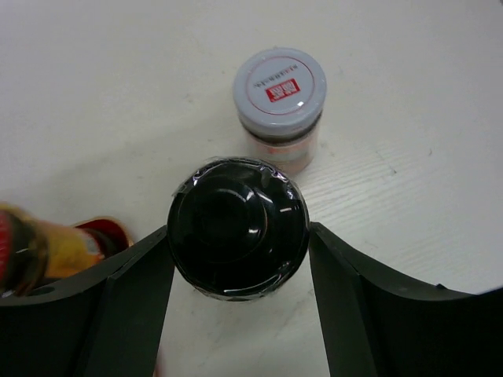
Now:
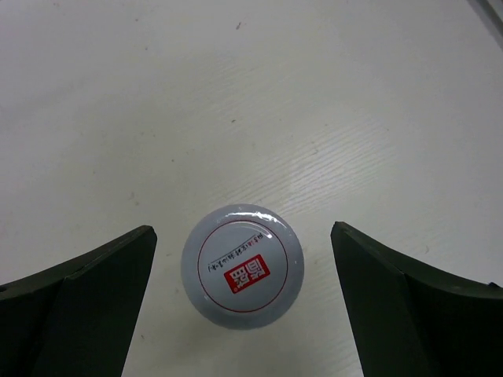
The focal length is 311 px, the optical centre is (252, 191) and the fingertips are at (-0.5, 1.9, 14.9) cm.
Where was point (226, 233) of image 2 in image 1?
[270, 64]
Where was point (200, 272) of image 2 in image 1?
[247, 88]
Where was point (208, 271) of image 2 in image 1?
[253, 87]
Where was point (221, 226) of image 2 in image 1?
[266, 60]
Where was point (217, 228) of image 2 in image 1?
[263, 61]
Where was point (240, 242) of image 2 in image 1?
[280, 70]
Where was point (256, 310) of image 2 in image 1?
[287, 114]
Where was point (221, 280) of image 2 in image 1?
[262, 93]
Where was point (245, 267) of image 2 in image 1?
[281, 86]
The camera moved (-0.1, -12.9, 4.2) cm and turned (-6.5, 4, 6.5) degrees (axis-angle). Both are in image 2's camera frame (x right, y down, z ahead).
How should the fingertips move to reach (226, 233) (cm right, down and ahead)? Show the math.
Same point in image 1: (270, 64)
Lens distortion: small
Corrected for the turn = (270, 64) rotated by (6.5, -4, -6.5) degrees = (231, 21)
Shift in y = 21 − 233 = -212 px
Pixels from centre = 21 − 191 = -170 px
Depth = (focal length × move down − pixels from centre × move ahead) / shift = (311 × (-12.9) − (-170) × 4.2) / (-212) = (-4011.9 − (-714)) / (-212) = -3297.9 / (-212) = 15.6 cm
Right of the camera = (x − centre x) × depth / focal length = (226 − 252) × 15.6 / 311 = -1.3 cm
Down from the camera = (y − centre y) × depth / focal length = (233 − 191) × 15.6 / 311 = 2.1 cm
From the fingertips = (right, down, depth) − fingertips = (-1.3, 2.1, 15.6) − (-0.5, 1.9, 14.9) = (-0.8, 0.2, 0.7) cm
If I closed now, would that point be between the fingertips? yes
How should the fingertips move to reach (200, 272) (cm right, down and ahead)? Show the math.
Same point in image 1: (247, 88)
Lens distortion: small
Corrected for the turn = (247, 88) rotated by (6.5, -4, -6.5) degrees = (210, 49)
Shift in y = 49 − 272 = -223 px
Pixels from centre = 49 − 191 = -142 px
Depth = (focal length × move down − pixels from centre × move ahead) / shift = (311 × (-12.9) − (-142) × 4.2) / (-223) = (-4011.9 − (-596.4)) / (-223) = -3415.5 / (-223) = 15.3 cm
Right of the camera = (x − centre x) × depth / focal length = (200 − 252) × 15.3 / 311 = -2.6 cm
Down from the camera = (y − centre y) × depth / focal length = (272 − 191) × 15.3 / 311 = 4.0 cm
From the fingertips = (right, down, depth) − fingertips = (-2.6, 4.0, 15.3) − (-0.5, 1.9, 14.9) = (-2.1, 2.1, 0.4) cm
If I closed now, would that point be between the fingertips? maybe
